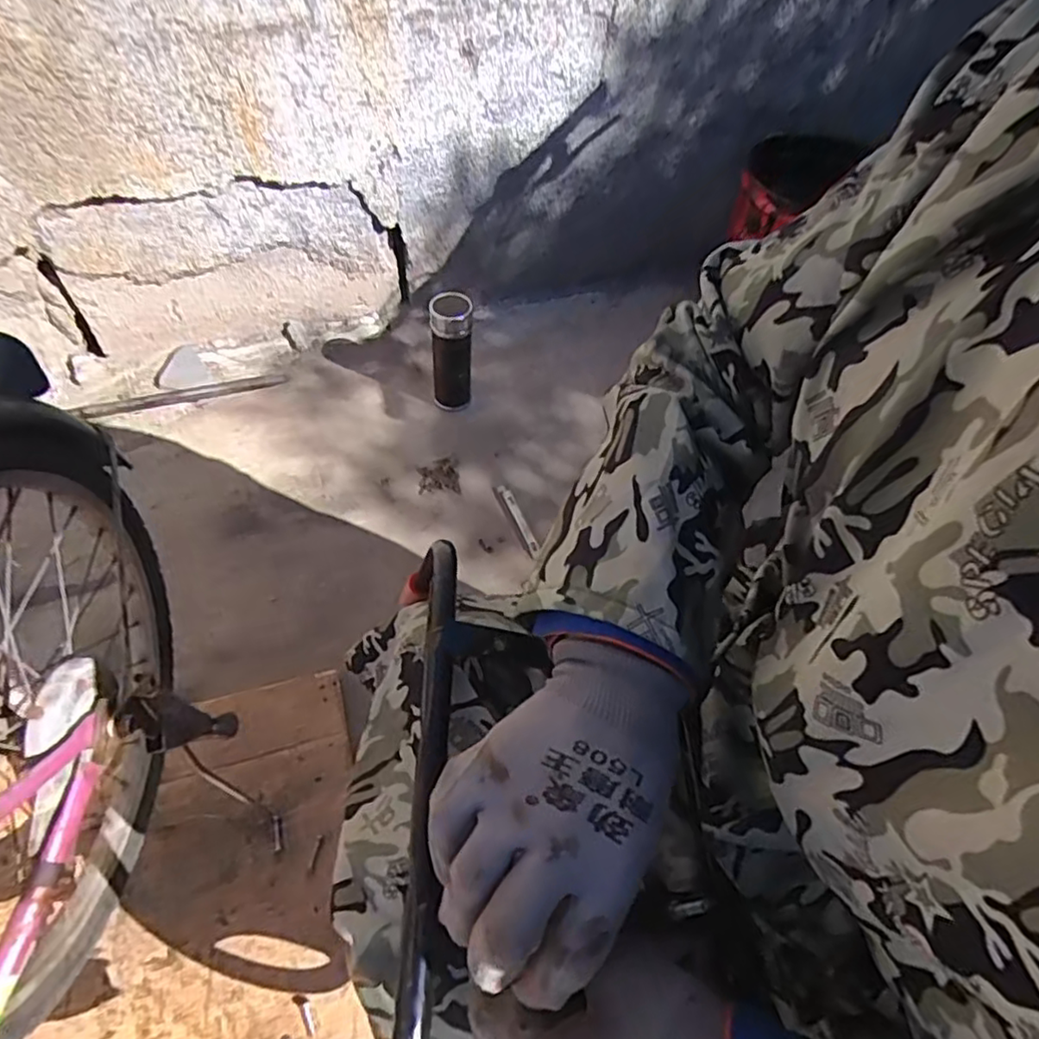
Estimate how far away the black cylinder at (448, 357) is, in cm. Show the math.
Endpoints: (451, 290), (450, 410)
Physical size ≈ 21.7 cm
Size in pixels = sqrt((451 - 450)^2 + (410 - 290)^2) = 120 px
Focal length ≈ 630 px
Distance = focal length * physical size / size in pixels = 630 * 21.7 / 120 = 113.9 cm
